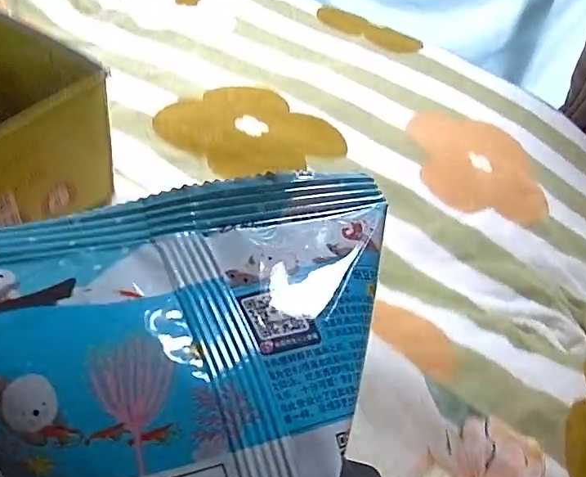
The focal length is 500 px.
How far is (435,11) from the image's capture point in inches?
51.71

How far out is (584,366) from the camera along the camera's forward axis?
22.26 inches

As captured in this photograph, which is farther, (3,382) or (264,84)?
(264,84)

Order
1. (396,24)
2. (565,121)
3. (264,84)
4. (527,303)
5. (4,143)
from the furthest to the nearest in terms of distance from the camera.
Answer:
(396,24) → (565,121) → (264,84) → (527,303) → (4,143)

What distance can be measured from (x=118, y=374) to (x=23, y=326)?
0.018 metres

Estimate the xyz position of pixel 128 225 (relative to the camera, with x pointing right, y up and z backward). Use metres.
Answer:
(-0.030, 0.003, -0.089)

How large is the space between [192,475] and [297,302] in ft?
0.112

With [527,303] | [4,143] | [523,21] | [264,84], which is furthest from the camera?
[523,21]

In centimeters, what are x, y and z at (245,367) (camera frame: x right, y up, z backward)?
(-0.7, -2.0, -7.6)

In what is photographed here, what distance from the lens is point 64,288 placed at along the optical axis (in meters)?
0.077

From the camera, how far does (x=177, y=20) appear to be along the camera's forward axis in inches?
40.11

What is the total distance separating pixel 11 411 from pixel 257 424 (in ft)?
0.126

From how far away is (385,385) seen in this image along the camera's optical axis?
12.99 inches

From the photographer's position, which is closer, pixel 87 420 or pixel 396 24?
pixel 87 420

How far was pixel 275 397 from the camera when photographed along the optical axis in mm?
75

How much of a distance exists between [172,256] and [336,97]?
863 millimetres

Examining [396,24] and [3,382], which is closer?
[3,382]

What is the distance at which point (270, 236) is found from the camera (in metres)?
0.093

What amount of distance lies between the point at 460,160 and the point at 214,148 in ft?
1.392

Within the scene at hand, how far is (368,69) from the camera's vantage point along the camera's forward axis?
98.5 centimetres

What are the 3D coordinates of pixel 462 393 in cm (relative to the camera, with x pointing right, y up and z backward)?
(18.2, -15.2, -48.2)

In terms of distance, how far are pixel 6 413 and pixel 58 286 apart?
2.3cm

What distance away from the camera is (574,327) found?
0.652 meters
